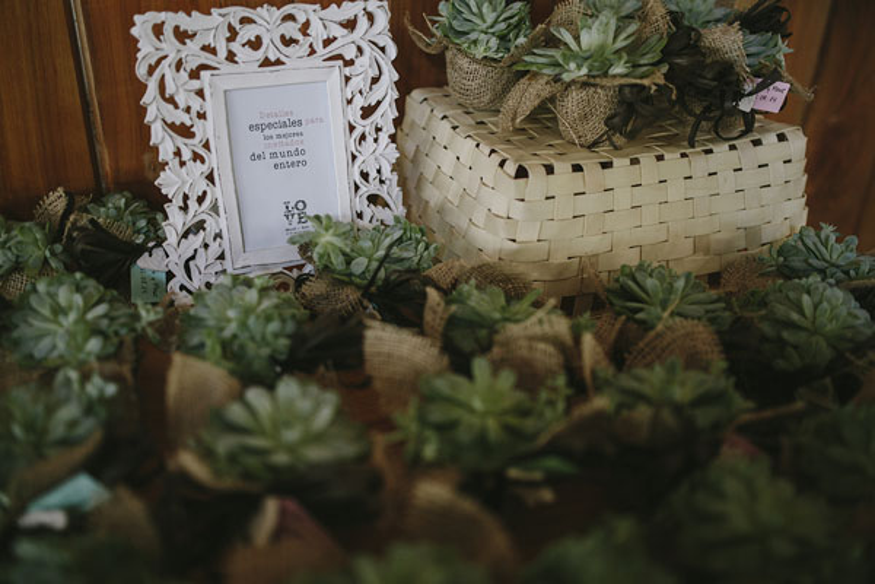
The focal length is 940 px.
Question: What's the distance from my viewpoint to the printed card in frame located at (277,156)?
Answer: 77.3 cm

Question: Could a parallel gripper set to 20 cm close around the printed card in frame located at (277,156)? Answer yes or no.
Answer: yes

Question: Of the woven basket and the burlap sack located at (458,526), which lies nearer to the camera?
Answer: the burlap sack

Question: I'm curious how long the woven basket is.
Answer: 34.8 cm

Question: Find the distance between the succulent plant located at (282,435) and the camera.
Answer: 51.7 cm

Question: Please report the distance between the lens and the green succulent rosette located at (477,419).
Answer: 53.2 cm

